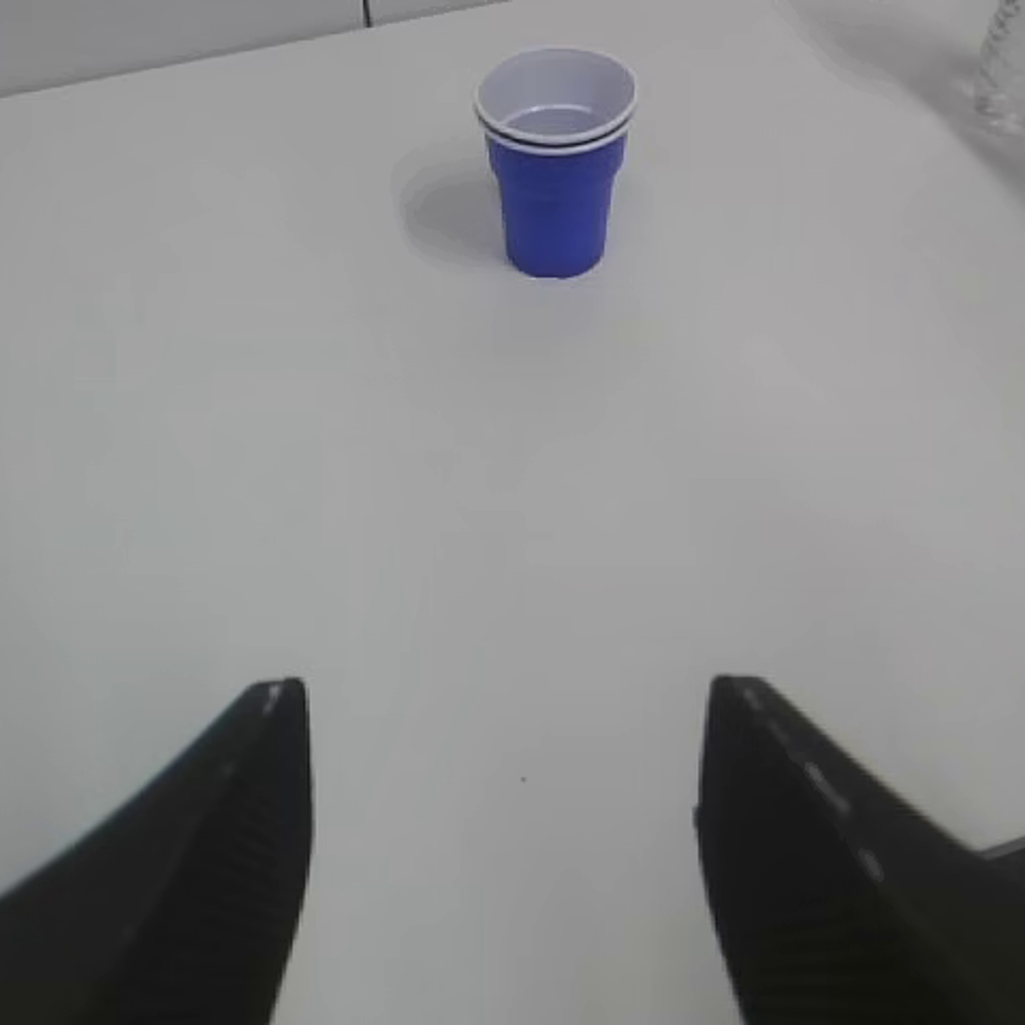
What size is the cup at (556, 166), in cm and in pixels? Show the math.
Real span ≈ 10.5 cm
Opposite edges: (556, 48), (556, 276)
Span in pixels = 276 - 48 = 228 px
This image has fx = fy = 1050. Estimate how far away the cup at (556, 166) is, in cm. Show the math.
Depth = focal length · real span / span in pixels = 1050 · 10.5 / 228 = 48.4 cm
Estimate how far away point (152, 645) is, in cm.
39.8
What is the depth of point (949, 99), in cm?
59.4
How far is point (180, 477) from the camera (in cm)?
45.0
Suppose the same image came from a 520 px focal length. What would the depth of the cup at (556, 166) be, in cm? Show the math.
Depth = focal length · real span / span in pixels = 520 · 10.5 / 228 = 23.9 cm
